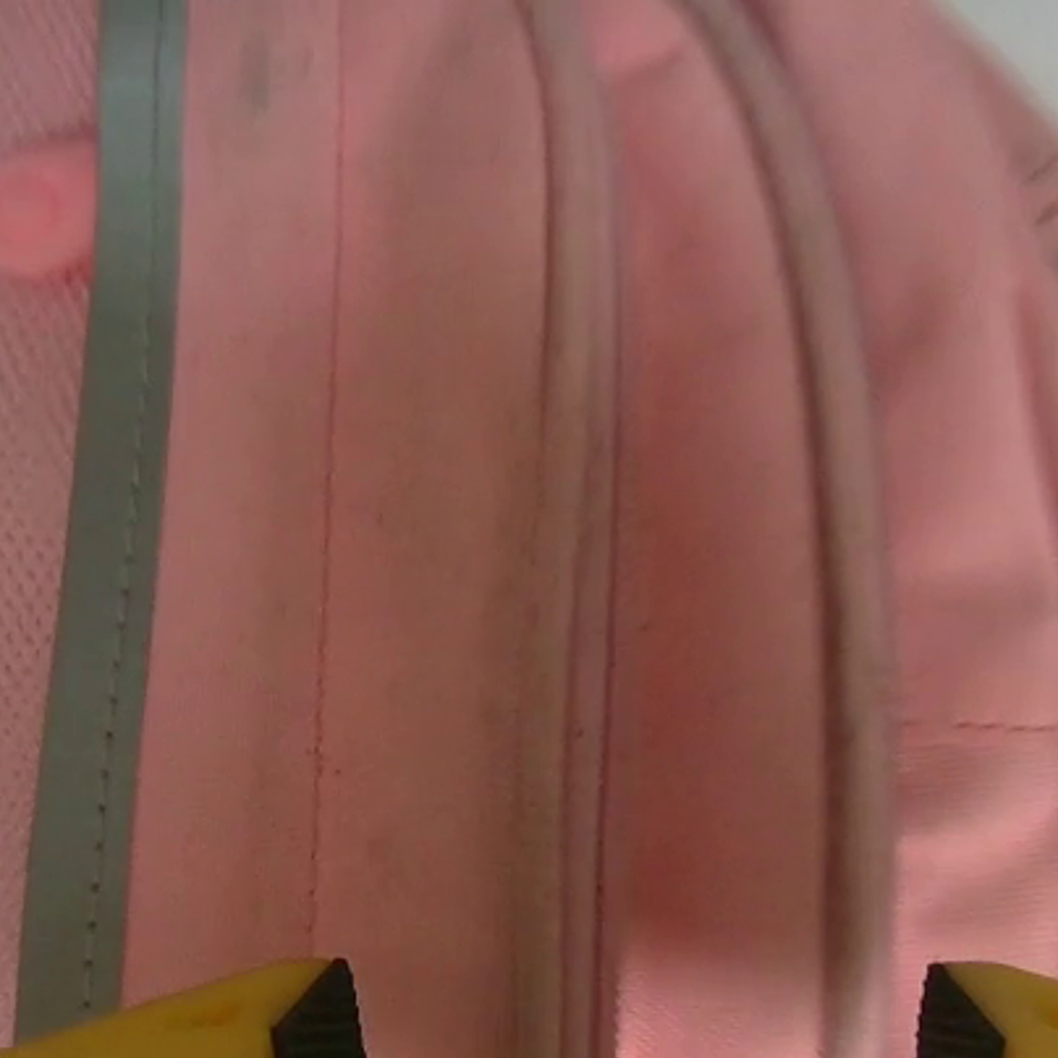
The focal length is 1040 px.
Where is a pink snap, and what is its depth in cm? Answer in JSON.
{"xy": [35, 202], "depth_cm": 12.1}
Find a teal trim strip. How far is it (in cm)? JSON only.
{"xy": [140, 281], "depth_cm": 11.8}
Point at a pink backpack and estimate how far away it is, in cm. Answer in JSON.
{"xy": [682, 548], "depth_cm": 11.3}
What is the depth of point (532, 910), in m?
0.103
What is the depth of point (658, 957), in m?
0.110
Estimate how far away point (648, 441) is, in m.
0.115
